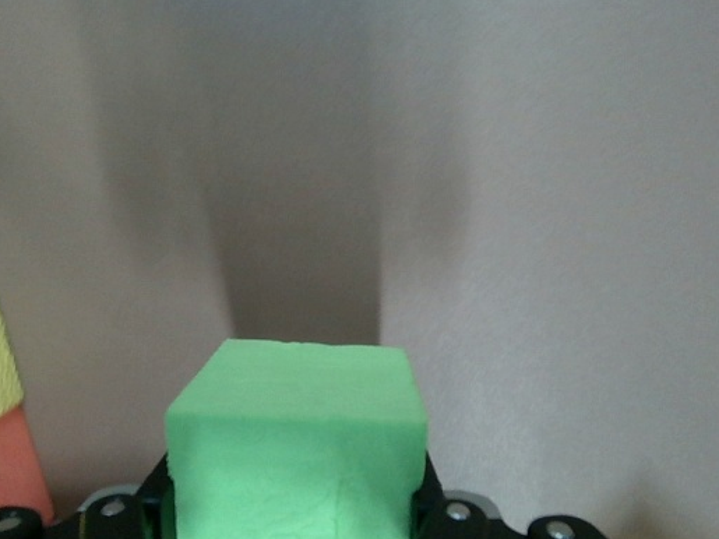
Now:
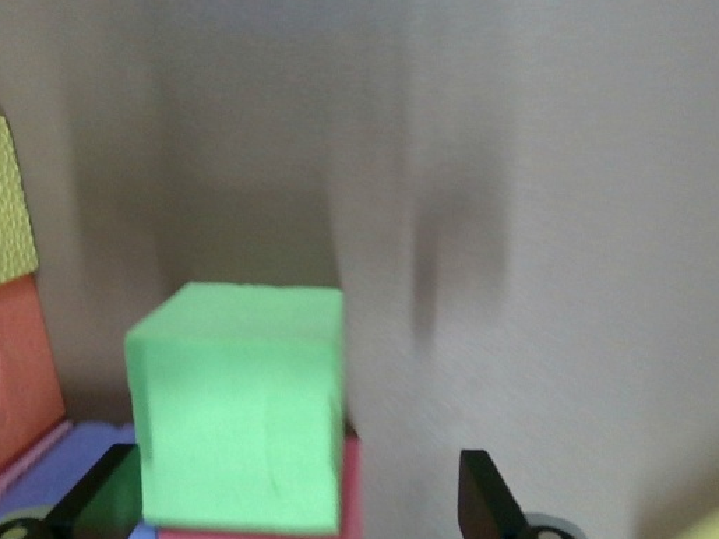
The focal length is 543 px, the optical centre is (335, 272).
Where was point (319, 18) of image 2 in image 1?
[229, 194]
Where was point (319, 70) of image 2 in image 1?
[233, 234]
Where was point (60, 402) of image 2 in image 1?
[49, 504]
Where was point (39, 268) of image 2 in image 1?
[25, 396]
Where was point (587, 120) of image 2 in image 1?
[454, 262]
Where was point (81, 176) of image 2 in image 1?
[52, 324]
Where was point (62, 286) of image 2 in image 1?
[44, 411]
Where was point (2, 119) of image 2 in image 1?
out of view
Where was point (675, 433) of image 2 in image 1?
[563, 510]
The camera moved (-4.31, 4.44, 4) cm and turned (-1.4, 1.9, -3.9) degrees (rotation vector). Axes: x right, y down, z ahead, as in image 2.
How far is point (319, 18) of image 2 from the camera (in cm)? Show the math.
In image 1: (229, 194)
Lens distortion: small
Without the rotation = (229, 194) rotated by (1.4, -1.9, 3.9) degrees = (216, 172)
Disparity in y = 172 − 18 = 154 px
Pixels from centre = 172 − 272 = -100 px
Depth = (focal length × move down − pixels from centre × move ahead) / disparity = (543 × 4.44 − (-100) × 4) / 154 = (2410.92 − (-400)) / 154 = 2810.92 / 154 = 18.3 cm
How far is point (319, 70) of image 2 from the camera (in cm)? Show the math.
In image 1: (233, 234)
Lens distortion: small
Without the rotation = (233, 234) rotated by (1.4, -1.9, 3.9) degrees = (217, 213)
Disparity in y = 213 − 70 = 143 px
Pixels from centre = 213 − 272 = -59 px
Depth = (focal length × move down − pixels from centre × move ahead) / disparity = (543 × 4.44 − (-59) × 4) / 143 = (2410.92 − (-236)) / 143 = 2646.92 / 143 = 18.5 cm
